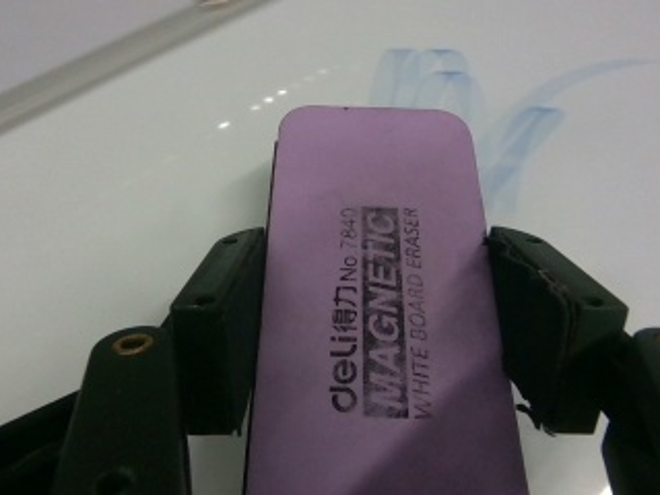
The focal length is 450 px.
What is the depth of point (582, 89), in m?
0.163
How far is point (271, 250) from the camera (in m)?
0.089
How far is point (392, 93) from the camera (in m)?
0.161
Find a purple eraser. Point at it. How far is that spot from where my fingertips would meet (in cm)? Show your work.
Where the fingertips would meet: at (372, 277), depth ~ 11.4 cm
Purple eraser: at (384, 417), depth ~ 7.6 cm
Ahead = object depth - fingertip depth = 7.6 - 11.4 = -3.8 cm
Right of the fingertips ~ -0.1 cm
Down from the fingertips ~ 2.1 cm
Total distance = sqrt(ahead**2 + right**2 + down**2) = sqrt((-3.8)**2 + (-0.1)**2 + 2.1**2) = 4.3 cm
